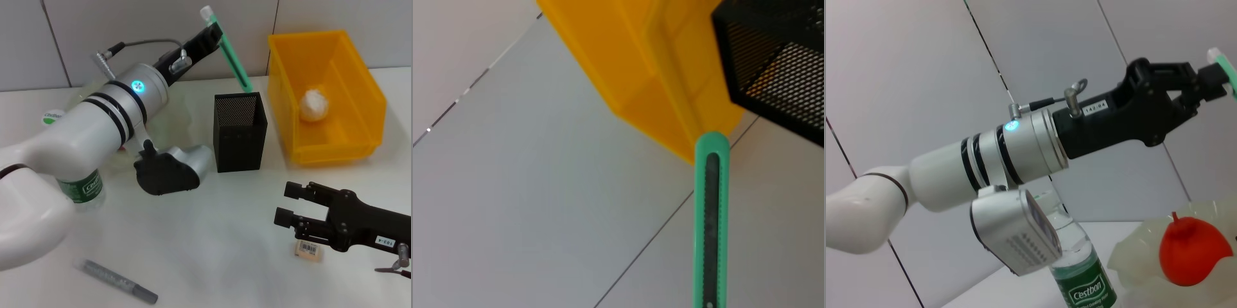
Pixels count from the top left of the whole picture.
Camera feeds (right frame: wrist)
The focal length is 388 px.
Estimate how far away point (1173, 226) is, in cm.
49.2
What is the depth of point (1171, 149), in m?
0.645
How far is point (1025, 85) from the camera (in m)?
0.911
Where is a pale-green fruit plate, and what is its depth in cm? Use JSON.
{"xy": [1134, 257], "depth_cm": 53.1}
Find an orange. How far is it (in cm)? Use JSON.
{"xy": [1187, 252], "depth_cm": 46.7}
